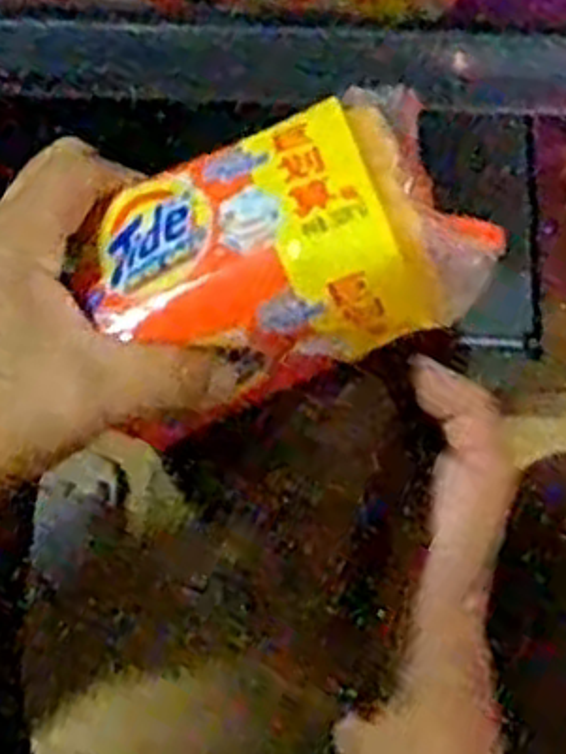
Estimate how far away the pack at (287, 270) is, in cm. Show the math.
Edge pixels: (93, 325), (427, 177)
True span ≈ 11.7 cm
Apparent span = √((427 − 93)² + (325 − 177)²) = 365 px
Focal length ≈ 1260 px
Distance from the camera = focal length × true span ÷ apparent span = 1260 × 11.7 ÷ 365 = 40.4 cm
